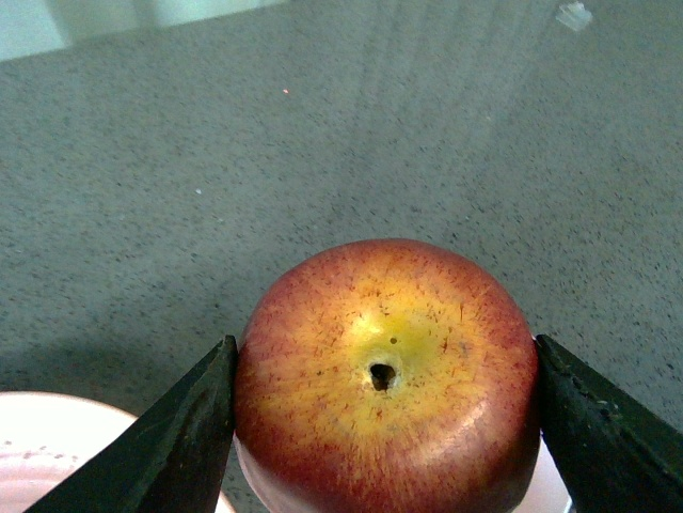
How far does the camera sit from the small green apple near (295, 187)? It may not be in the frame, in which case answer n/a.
n/a
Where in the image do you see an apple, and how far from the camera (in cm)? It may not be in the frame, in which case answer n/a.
(385, 375), 8.6cm
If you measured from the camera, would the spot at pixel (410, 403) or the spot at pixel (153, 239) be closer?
the spot at pixel (410, 403)
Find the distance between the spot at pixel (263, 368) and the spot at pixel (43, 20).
about 36.8cm
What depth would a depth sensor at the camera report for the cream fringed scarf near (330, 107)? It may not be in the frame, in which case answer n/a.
n/a
